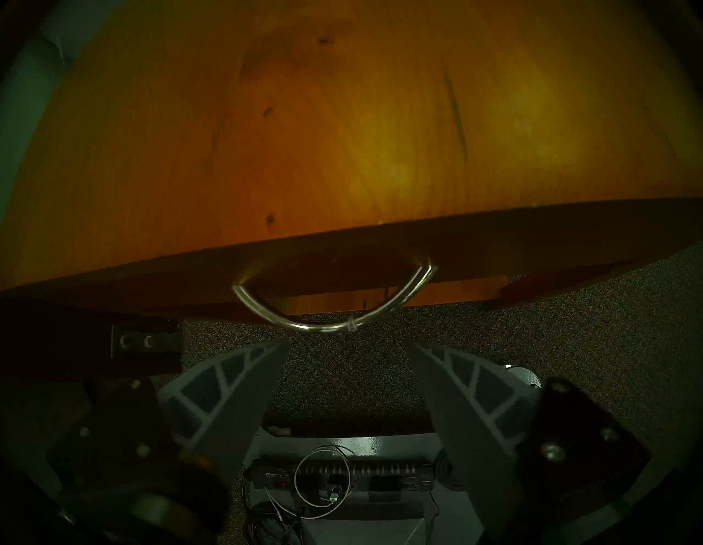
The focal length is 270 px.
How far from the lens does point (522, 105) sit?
6.9 cm

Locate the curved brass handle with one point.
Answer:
[328,324]

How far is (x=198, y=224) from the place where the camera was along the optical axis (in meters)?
0.083

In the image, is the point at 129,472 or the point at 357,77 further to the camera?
the point at 357,77

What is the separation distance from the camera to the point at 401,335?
2.115 ft

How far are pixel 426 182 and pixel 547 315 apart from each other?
69.8 cm

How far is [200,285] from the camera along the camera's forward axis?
13.9cm

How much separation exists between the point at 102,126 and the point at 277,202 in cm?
13.2

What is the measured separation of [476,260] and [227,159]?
0.371 ft

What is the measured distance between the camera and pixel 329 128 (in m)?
0.081

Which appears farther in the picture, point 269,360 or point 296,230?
point 269,360

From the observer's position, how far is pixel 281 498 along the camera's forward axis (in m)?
0.494

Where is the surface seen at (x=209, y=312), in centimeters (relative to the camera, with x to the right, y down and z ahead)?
(-20.7, 6.4, 39.1)

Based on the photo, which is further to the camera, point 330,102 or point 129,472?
point 330,102

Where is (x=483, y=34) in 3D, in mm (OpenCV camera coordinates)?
(49, -84, 78)

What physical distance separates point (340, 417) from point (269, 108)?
2.238ft

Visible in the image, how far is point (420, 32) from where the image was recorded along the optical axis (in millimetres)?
84

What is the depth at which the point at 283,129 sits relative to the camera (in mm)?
84
